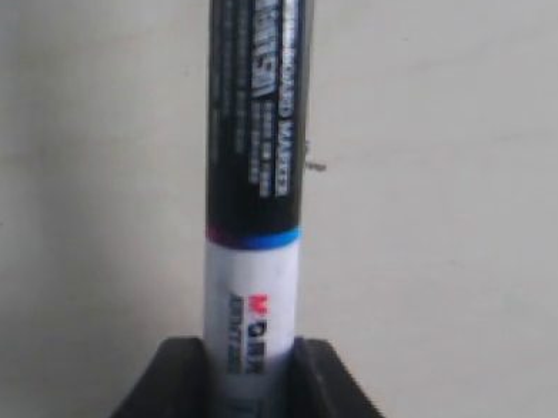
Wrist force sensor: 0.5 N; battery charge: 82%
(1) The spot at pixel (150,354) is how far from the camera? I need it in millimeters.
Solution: 138 millimeters.
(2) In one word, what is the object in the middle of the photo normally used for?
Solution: Writing
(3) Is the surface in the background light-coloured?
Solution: Yes, the background surface is light-coloured.
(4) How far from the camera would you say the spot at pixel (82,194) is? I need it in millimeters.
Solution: 129 millimeters.
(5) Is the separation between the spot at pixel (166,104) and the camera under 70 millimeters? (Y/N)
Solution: N.
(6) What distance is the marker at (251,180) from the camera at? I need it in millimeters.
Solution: 95 millimeters.
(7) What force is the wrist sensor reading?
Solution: 0.5 N
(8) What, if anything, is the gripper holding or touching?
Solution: The gripper is holding a black and white whiteboard marker.
